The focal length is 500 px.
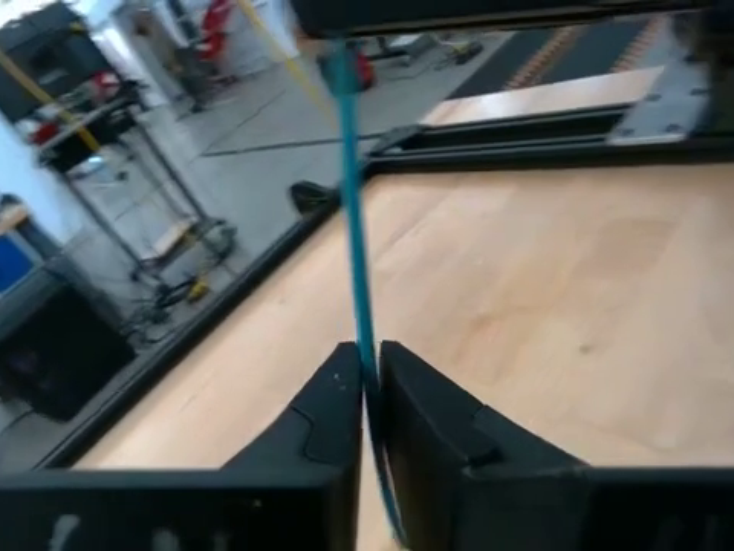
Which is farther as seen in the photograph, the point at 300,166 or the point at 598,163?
the point at 300,166

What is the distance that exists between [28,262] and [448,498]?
10.994ft

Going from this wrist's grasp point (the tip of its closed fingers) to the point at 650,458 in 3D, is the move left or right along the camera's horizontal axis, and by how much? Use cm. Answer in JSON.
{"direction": "right", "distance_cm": 13.0}

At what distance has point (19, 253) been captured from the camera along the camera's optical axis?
2.702 meters

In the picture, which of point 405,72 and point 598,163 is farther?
point 405,72

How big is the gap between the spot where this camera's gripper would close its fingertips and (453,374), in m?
0.227

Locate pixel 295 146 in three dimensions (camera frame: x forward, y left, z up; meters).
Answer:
(3.950, 0.578, 1.037)

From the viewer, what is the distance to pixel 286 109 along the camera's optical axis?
16.566 feet

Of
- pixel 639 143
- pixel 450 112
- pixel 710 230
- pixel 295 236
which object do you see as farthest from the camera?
pixel 450 112

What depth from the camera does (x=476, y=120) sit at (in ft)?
1.974

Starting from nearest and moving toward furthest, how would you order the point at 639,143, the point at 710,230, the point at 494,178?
the point at 710,230 → the point at 639,143 → the point at 494,178

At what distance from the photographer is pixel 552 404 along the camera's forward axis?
28.0 cm

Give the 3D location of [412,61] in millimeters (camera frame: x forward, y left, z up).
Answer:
(4356, -381, 1854)

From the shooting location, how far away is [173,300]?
262.1 cm

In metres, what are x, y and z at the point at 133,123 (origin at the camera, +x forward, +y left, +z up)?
(2.618, 1.283, 0.837)

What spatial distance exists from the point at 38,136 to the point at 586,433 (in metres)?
2.847

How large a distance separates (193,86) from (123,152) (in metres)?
3.591

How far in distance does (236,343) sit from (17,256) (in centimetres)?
295.1

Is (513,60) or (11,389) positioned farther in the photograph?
(513,60)

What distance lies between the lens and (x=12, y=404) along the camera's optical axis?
2.568 meters

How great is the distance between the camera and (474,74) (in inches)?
133.81

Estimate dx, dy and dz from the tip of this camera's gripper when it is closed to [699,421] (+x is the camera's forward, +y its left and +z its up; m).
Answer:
(0.133, -0.154, -0.048)

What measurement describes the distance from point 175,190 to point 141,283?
0.677 meters

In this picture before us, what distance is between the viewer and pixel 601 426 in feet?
0.851

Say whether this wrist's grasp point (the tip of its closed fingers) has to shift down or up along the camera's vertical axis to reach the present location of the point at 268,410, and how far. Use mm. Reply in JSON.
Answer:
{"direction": "down", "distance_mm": 83}

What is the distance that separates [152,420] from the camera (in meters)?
0.425

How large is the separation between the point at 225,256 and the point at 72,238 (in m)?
1.311
